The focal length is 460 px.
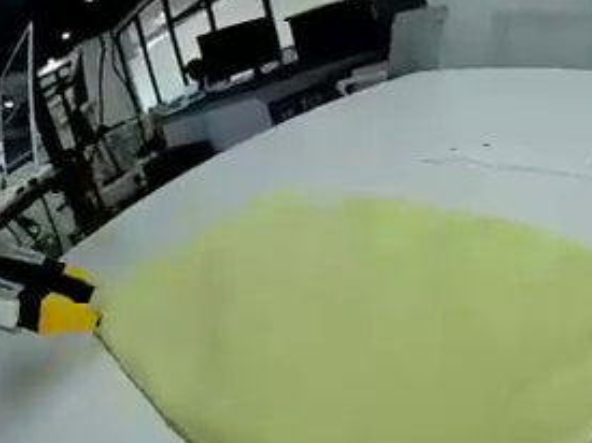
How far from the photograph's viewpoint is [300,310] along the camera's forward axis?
0.251 metres

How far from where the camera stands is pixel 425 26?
2.095 meters

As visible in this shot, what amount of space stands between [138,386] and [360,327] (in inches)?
5.53

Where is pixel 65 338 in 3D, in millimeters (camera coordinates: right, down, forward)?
(-214, 85, 366)

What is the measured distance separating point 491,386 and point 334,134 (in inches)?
21.27

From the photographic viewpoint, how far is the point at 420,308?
0.709 feet

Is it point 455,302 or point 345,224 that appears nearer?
point 455,302

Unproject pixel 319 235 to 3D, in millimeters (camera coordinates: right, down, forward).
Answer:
(17, 10, 335)

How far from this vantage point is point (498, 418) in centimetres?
13.5

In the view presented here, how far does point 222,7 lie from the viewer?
476.5 cm

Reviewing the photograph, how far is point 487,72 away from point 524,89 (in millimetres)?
284

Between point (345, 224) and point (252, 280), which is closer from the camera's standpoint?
point (252, 280)

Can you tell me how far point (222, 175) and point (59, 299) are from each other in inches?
14.40

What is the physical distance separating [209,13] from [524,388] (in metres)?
5.530

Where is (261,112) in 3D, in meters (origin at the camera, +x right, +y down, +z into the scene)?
(-0.196, -0.550, 2.264)

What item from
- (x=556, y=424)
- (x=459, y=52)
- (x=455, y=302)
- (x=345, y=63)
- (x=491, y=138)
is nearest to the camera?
(x=556, y=424)

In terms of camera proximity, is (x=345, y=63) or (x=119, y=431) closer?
(x=119, y=431)

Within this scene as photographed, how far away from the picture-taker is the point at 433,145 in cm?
47.8

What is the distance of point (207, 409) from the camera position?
0.681ft

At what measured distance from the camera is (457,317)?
199 mm

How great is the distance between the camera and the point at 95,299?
15.56 inches

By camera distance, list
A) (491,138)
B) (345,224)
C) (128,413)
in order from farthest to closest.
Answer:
1. (491,138)
2. (345,224)
3. (128,413)

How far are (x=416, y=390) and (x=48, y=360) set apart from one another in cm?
32.6
